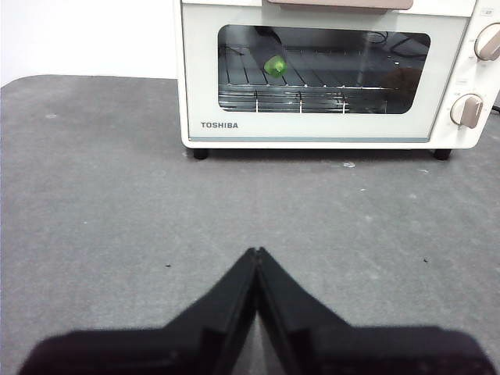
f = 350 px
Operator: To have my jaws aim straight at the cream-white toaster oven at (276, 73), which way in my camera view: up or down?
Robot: Up.
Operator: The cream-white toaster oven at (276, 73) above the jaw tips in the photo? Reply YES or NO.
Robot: YES.
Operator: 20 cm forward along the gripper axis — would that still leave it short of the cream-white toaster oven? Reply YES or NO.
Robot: YES.
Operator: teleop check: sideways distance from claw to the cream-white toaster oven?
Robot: 2.2 cm to the right.
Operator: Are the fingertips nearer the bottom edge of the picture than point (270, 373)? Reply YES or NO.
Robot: NO.
